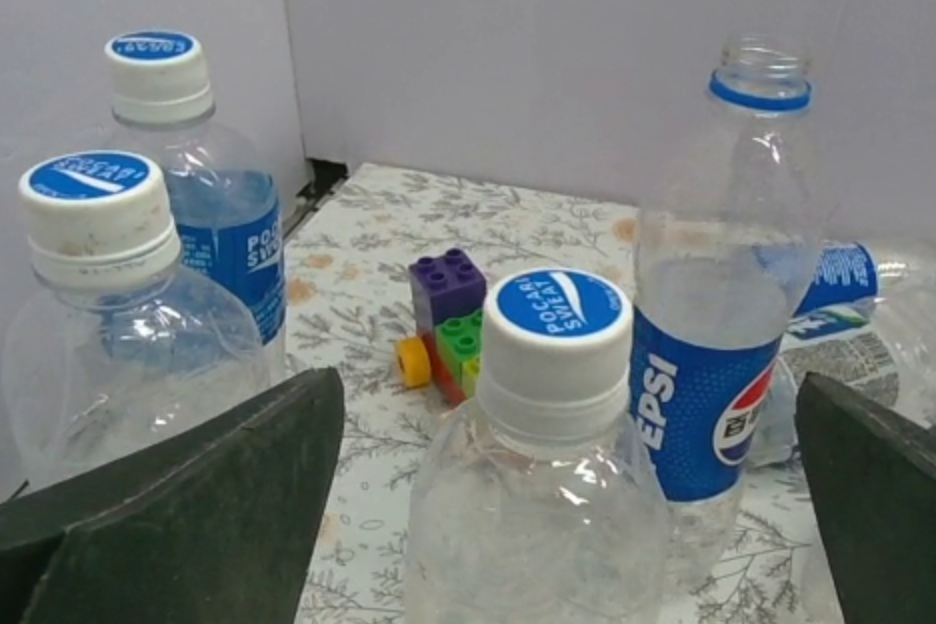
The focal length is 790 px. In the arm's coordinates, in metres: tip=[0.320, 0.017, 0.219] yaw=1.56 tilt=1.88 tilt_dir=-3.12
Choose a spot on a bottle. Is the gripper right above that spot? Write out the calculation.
Bottle: pixel (539, 525)
Going straight down, the gripper lands at: (569, 401)
Error right in the picture ≈ -0.003 m
Error up in the picture ≈ -0.002 m
Picture right, in the arm's axes = (cos(yaw), sin(yaw)) = (cos(1.56), sin(1.56)) = (0.011, 1.000)
Picture up, in the arm's axes = (-sin(yaw), cos(yaw)) = (-1.000, 0.011)
Move = error right × picture right + error up × picture up = -0.003 × (0.011, 1.000) + (-0.002) × (-1.000, 0.011) = (0.002, -0.003) m
Target = tip + move = (0.320, 0.017) + (0.002, -0.003) = (0.322, 0.014) m
Length of the move = √(0.002² + (-0.003)²) = 0.004 m
Lined up (within 0.02 m)? 0.004 < 0.02, so yes
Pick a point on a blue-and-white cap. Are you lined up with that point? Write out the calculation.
Blue-and-white cap: pixel (99, 215)
Going straight down, the gripper lands at: (569, 401)
Error right in the picture ≈ -0.105 m
Error up in the picture ≈ 0.038 m
Picture right, in the arm's axes = (cos(yaw), sin(yaw)) = (cos(1.56), sin(1.56)) = (0.011, 1.000)
Picture up, in the arm's axes = (-sin(yaw), cos(yaw)) = (-1.000, 0.011)
Move = error right × picture right + error up × picture up = -0.105 × (0.011, 1.000) + 0.038 × (-1.000, 0.011) = (-0.039, -0.105) m
Target = tip + move = (0.320, 0.017) + (-0.039, -0.105) = (0.281, -0.088) m
Length of the move = √((-0.039)² + (-0.105)²) = 0.112 m
Lined up (within 0.02 m)? 0.112 ≥ 0.02, so no
